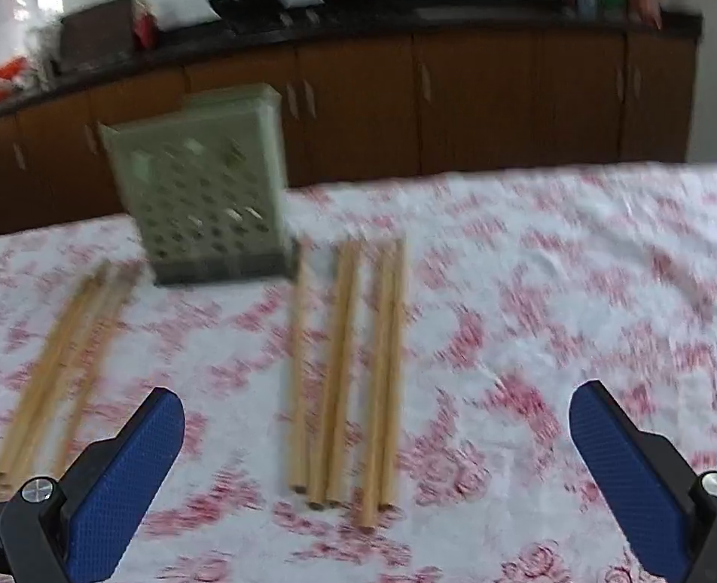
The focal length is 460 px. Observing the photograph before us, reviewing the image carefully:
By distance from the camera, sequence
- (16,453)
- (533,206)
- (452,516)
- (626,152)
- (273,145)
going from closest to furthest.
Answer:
(452,516)
(16,453)
(273,145)
(533,206)
(626,152)

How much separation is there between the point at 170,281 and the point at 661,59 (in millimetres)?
1829

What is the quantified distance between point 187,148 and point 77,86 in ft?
4.816

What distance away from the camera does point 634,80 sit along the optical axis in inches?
54.33

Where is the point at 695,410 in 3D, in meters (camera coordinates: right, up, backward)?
(0.197, -0.075, -0.216)

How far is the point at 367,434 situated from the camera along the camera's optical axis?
241 mm

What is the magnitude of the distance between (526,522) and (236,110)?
12.04 inches

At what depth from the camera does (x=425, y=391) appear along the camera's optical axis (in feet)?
0.872

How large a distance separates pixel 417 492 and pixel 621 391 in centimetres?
13.5

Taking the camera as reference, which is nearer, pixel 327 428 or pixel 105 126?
pixel 327 428

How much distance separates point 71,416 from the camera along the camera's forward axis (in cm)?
26.0

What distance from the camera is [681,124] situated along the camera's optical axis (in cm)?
147.7

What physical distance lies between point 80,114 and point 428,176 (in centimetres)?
129.3

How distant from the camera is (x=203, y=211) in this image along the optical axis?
0.346 m

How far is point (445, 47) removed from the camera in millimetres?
1336

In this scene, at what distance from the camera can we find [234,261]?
0.374 metres

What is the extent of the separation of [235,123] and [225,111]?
0.036 feet

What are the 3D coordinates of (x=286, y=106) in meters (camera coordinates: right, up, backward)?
(-0.240, 0.601, -1.428)

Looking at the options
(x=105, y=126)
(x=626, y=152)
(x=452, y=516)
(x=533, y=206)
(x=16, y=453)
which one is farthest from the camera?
(x=626, y=152)

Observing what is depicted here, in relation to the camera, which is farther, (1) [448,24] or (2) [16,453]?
(1) [448,24]

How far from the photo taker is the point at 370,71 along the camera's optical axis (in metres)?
1.377

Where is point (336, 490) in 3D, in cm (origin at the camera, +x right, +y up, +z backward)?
(-1.2, -9.9, -21.5)
